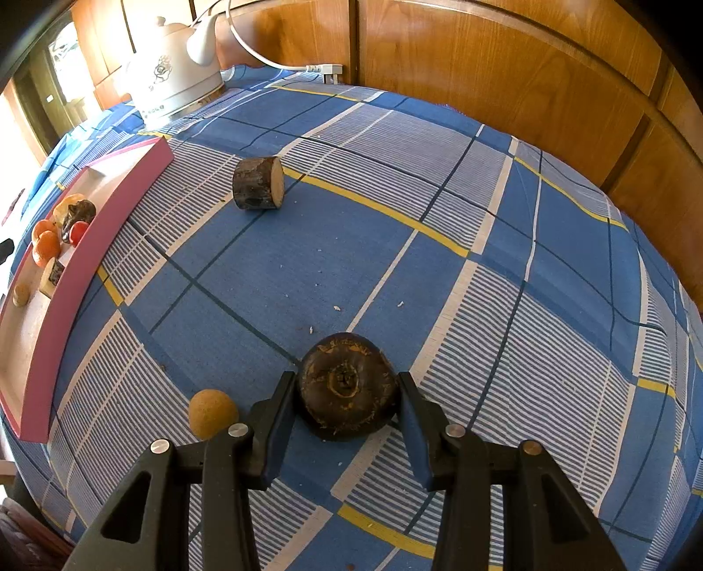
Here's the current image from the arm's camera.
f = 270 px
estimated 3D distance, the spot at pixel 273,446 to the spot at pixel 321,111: 30 centimetres.
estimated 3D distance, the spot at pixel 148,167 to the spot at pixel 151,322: 16 centimetres.
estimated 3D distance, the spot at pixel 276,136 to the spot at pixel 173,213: 12 centimetres.
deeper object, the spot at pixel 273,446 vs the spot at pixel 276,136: The spot at pixel 276,136.
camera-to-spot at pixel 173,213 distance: 17 centimetres.
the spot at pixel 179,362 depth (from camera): 13 centimetres.
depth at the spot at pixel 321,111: 24 centimetres.
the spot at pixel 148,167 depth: 18 centimetres.
